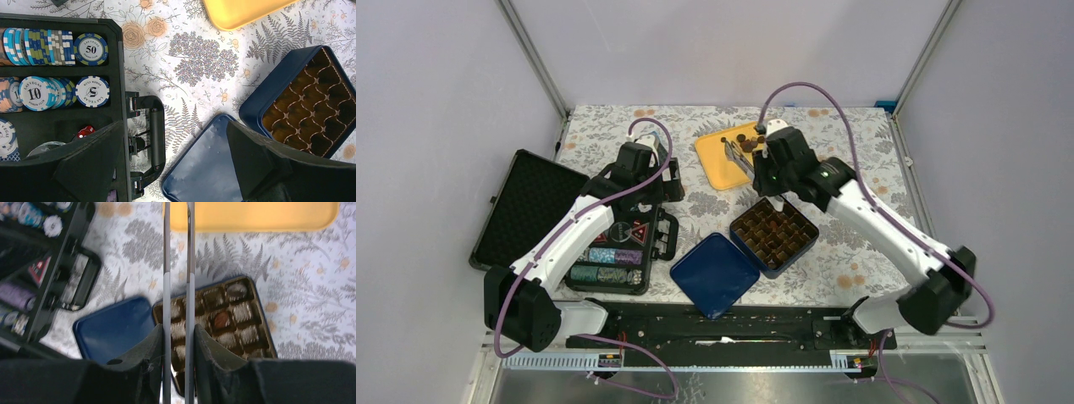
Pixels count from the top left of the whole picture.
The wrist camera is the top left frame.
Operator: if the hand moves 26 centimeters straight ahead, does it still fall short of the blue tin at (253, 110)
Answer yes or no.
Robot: no
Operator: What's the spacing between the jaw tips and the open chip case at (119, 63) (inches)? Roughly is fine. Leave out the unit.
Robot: 5
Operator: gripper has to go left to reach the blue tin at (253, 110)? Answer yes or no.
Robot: no
